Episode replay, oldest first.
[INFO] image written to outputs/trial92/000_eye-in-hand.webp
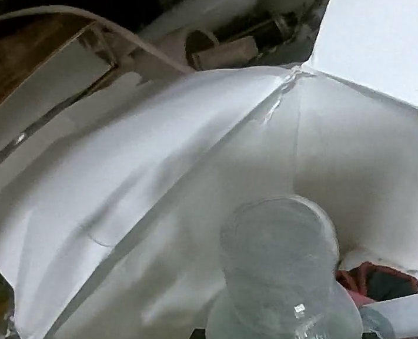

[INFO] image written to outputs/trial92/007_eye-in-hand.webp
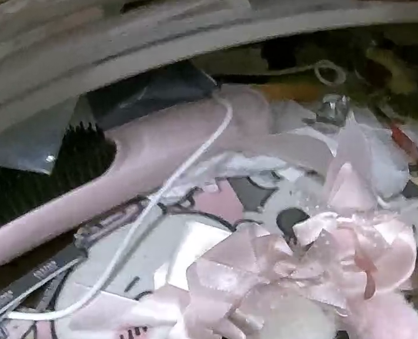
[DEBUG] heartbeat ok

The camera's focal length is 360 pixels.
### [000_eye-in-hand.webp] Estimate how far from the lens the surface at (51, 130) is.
23.4 cm

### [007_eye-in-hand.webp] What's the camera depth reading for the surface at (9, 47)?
18.6 cm

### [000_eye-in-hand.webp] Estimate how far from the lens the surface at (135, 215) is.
11.9 cm

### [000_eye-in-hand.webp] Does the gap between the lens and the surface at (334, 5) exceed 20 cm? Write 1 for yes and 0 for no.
0

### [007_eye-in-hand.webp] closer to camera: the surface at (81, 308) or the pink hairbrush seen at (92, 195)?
The surface at (81, 308)

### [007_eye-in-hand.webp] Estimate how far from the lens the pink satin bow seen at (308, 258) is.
11.6 cm

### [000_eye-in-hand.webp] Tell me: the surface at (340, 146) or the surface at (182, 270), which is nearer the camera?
The surface at (182, 270)

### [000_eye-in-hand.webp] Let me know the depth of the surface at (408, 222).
16.6 cm

